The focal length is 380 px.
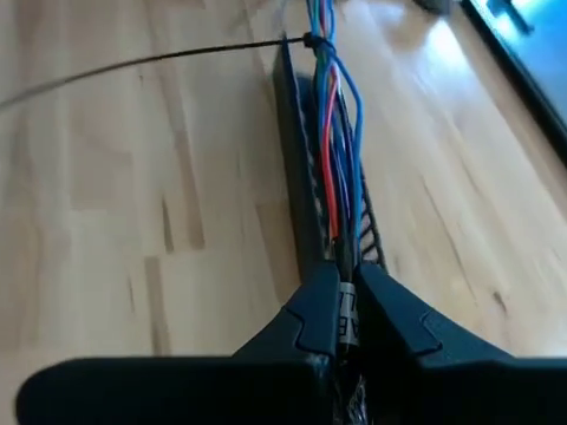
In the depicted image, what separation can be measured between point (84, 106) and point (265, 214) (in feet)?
0.55

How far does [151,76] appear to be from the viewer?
34.7cm

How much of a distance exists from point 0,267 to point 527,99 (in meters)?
0.58

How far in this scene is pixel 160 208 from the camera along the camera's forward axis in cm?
28.8

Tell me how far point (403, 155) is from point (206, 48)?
0.22 m

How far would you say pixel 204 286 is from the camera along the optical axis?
26.8 cm

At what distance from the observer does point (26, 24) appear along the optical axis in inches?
13.39

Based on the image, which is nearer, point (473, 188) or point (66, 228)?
point (66, 228)

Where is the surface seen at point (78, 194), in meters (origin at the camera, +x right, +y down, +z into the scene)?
(-0.143, -0.013, 0.278)

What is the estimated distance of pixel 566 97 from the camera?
2.46 m

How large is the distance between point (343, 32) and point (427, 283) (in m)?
0.31

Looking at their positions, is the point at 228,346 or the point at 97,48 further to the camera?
the point at 97,48

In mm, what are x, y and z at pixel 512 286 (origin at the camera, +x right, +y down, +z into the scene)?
(210, 68, 336)

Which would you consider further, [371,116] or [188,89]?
[371,116]

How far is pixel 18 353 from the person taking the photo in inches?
8.84

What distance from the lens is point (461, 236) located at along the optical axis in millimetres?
348

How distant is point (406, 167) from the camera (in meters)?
0.37
